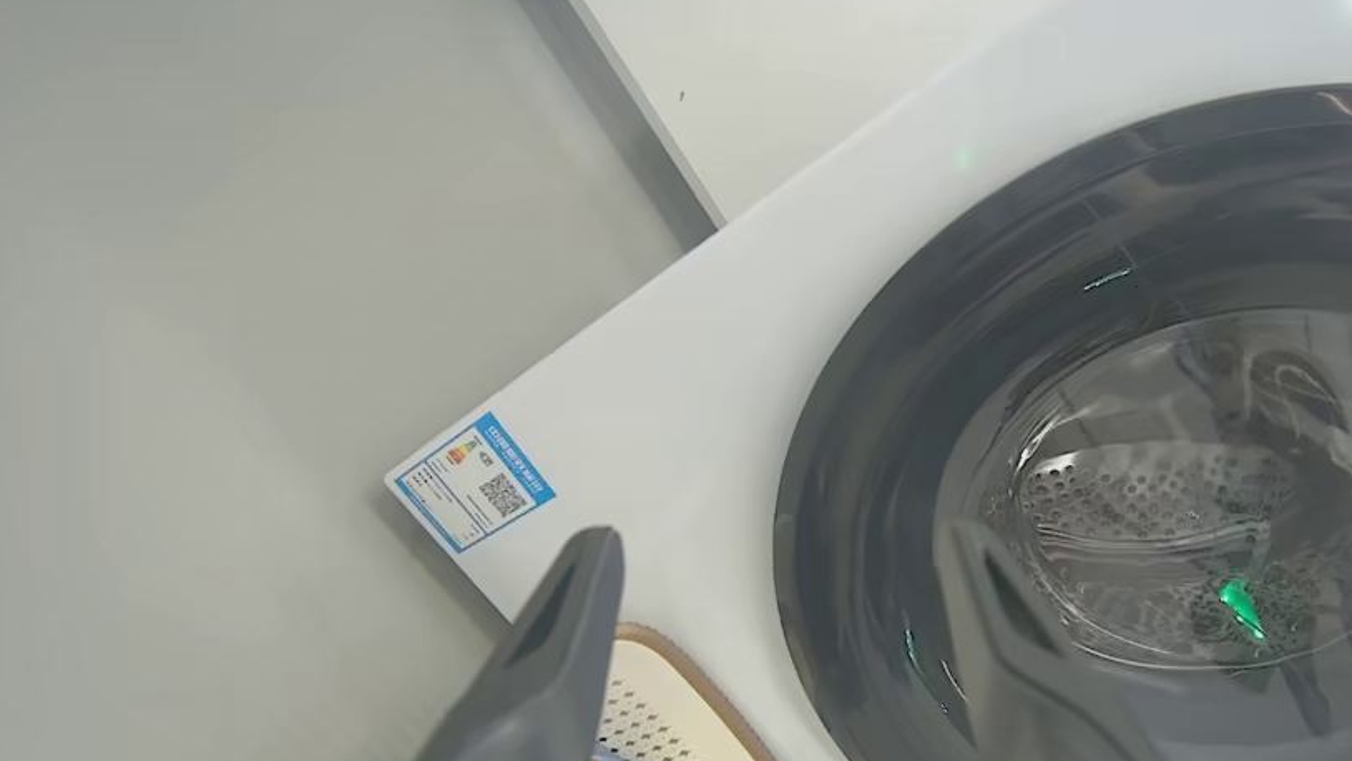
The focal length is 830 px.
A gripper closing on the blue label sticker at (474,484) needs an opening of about 6.4 cm.
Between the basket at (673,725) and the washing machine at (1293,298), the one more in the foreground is the washing machine.
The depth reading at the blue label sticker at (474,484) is 51.5 cm.
